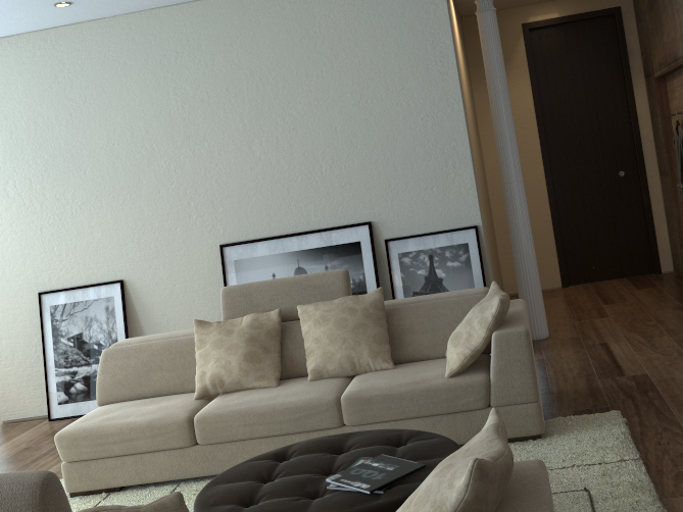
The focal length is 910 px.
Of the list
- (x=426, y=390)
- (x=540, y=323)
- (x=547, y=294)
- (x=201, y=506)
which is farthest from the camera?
(x=547, y=294)

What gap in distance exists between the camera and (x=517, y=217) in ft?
22.9

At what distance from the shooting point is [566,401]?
5.19 metres

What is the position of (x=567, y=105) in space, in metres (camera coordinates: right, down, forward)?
(2.37, -1.58, 9.32)

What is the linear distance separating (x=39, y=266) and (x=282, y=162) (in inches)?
83.3

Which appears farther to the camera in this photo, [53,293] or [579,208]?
[579,208]

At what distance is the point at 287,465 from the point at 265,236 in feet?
11.2

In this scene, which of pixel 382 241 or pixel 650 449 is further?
pixel 382 241

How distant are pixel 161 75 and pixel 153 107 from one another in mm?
249

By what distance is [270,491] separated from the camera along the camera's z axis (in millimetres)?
3418

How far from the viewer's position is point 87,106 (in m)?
7.09

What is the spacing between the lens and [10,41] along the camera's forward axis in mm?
7146

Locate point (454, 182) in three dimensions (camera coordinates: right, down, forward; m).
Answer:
(0.84, -0.55, 6.64)

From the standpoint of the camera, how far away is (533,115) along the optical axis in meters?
9.31

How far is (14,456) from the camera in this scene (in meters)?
6.28

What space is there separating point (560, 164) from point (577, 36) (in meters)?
1.36

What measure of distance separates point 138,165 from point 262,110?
3.51 ft

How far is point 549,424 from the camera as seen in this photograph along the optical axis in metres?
4.73

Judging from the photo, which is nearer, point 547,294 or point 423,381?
point 423,381

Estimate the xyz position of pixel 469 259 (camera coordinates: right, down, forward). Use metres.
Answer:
(0.94, 0.03, 6.62)

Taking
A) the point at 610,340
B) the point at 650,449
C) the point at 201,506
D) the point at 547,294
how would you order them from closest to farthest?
the point at 201,506 → the point at 650,449 → the point at 610,340 → the point at 547,294

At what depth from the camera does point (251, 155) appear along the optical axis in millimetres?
6894

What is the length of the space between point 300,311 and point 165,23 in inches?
113
